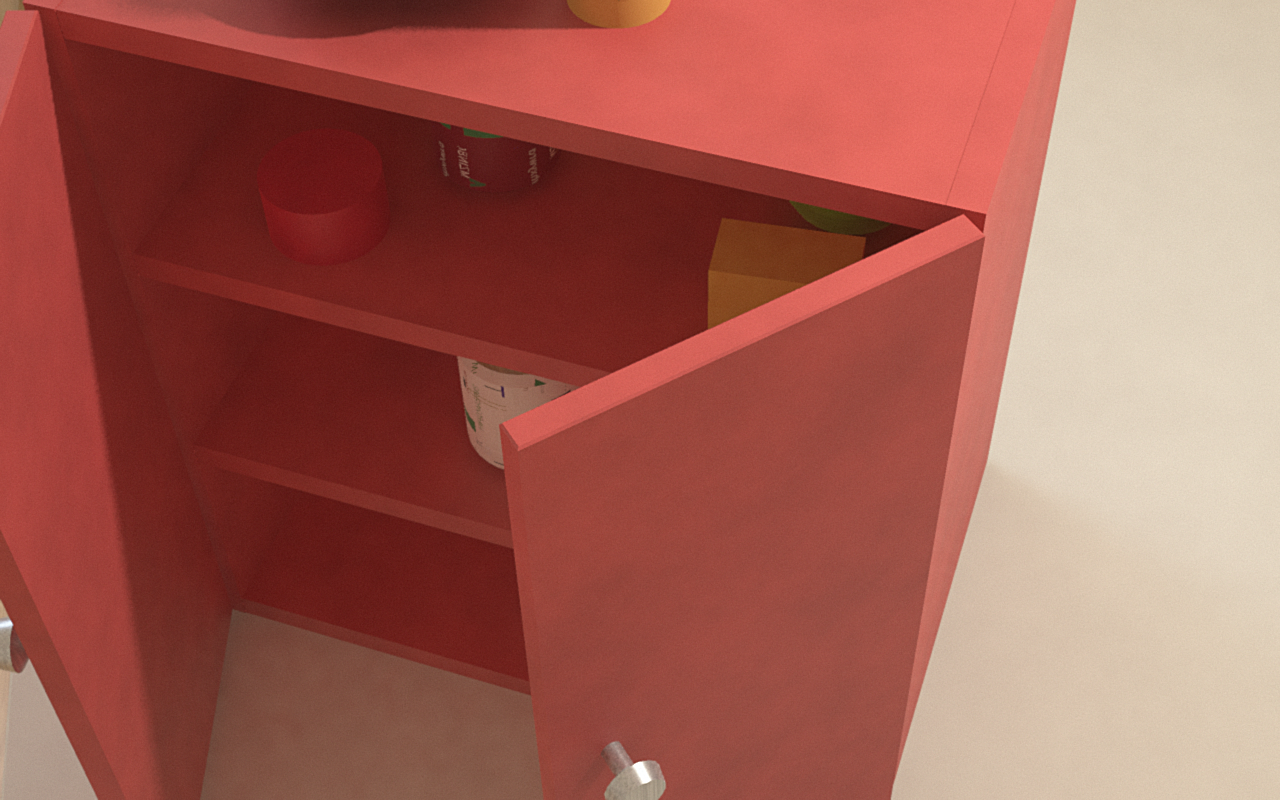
From the viewpoint of this shot, is pixel (509, 571) under 300 centimeters away? (Y/N) Answer: Y
Pixel (509, 571) and pixel (135, 725): distance in centimeters? No need to be exact. Leave out the unit. Answer: 28
quick q: pixel (170, 622) under 200 centimeters from the cam? (Y/N) Answer: Y
What's the depth of pixel (1227, 554) in this frame in centimeters? No need to be exact. Leave out the unit. Answer: 120
From the camera, how far is pixel (467, 340) in centimeters? No need to be exact. Leave out the unit. Answer: 91
the depth at pixel (135, 725) in centimeters? No need to be exact. Leave out the unit. Answer: 97
How far from the camera would you say pixel (771, 782) is in centimeters? No need to be exact. Leave out the unit. Answer: 97
distance from pixel (170, 622) to pixel (771, 782) in centimeters? No need to be exact. Leave out the unit. Answer: 33
